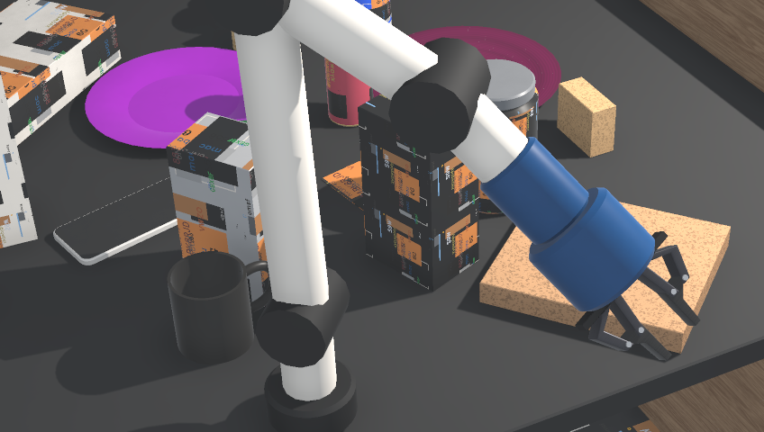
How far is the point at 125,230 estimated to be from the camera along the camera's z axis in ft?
4.962

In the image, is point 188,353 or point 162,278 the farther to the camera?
point 162,278

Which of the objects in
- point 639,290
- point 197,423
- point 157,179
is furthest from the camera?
point 157,179

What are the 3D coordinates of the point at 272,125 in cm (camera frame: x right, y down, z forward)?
(-8.2, -6.8, 109.1)

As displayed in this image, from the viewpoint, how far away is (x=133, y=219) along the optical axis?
1529 mm

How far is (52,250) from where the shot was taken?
150.3cm

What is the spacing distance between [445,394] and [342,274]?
20.4cm

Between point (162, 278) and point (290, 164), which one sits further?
point (162, 278)

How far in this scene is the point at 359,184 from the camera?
157.6 cm

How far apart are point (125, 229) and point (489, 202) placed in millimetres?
380

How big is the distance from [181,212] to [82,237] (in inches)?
6.34

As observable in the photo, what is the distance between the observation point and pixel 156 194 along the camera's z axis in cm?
156.3

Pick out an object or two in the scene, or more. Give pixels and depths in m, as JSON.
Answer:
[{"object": "box", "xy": [415, 203], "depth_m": 1.377}, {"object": "phone", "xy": [119, 224], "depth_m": 1.522}]

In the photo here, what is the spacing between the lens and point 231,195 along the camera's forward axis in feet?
4.427

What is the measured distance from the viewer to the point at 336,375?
127.9cm

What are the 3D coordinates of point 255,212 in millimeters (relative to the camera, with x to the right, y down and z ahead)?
(-118, -3, 1350)

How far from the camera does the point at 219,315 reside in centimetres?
131.8

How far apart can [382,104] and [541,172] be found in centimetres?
33.0
